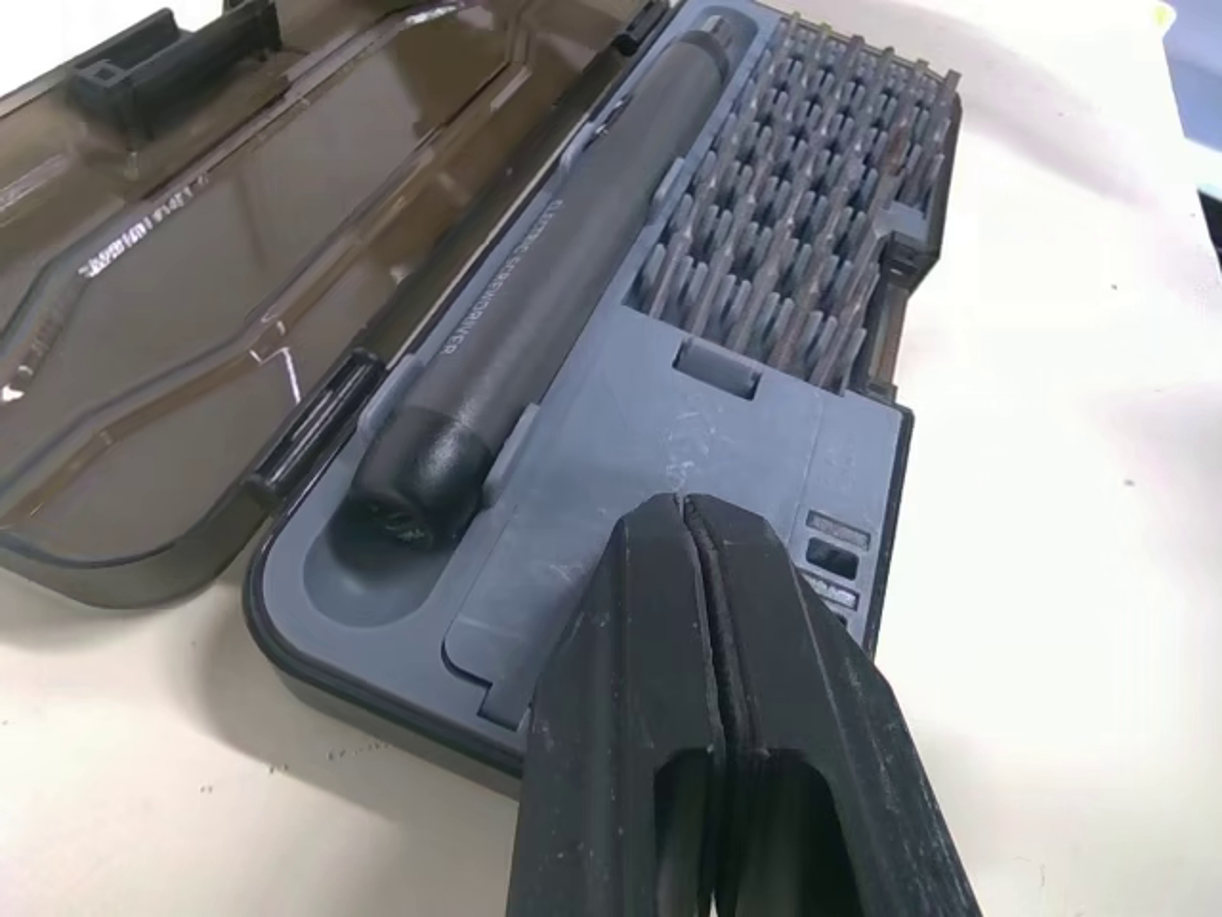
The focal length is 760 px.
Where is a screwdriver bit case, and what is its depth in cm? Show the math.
Pixel: (749, 396)
Opposite edges: (472, 272), (885, 580)
Span in the image = sqrt((885 - 472)^2 + (580 - 272)^2) = 515 px
Real span ≈ 8.0 cm
Depth = focal length * real span / span in the image = 760 * 8.0 / 515 = 11.8 cm
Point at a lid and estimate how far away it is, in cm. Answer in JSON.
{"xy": [163, 211], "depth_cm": 13.5}
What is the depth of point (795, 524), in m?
0.11
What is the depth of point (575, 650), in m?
0.07
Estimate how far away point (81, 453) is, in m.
0.10
